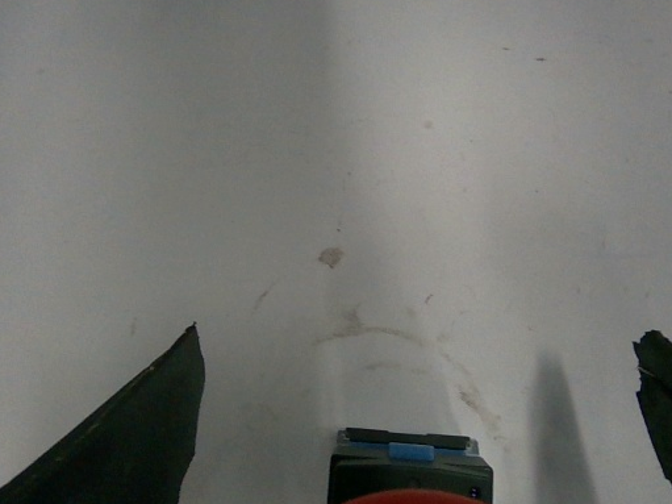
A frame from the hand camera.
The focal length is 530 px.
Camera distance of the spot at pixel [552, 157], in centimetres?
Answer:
12.9 cm from the camera.
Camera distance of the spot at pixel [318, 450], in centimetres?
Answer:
11.7 cm from the camera.
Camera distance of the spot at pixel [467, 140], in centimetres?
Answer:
13.2 cm from the camera.
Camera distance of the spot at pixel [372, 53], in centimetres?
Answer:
14.0 cm from the camera.
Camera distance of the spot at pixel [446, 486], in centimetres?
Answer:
10.0 cm from the camera.
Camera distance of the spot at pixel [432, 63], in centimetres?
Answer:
13.8 cm from the camera.
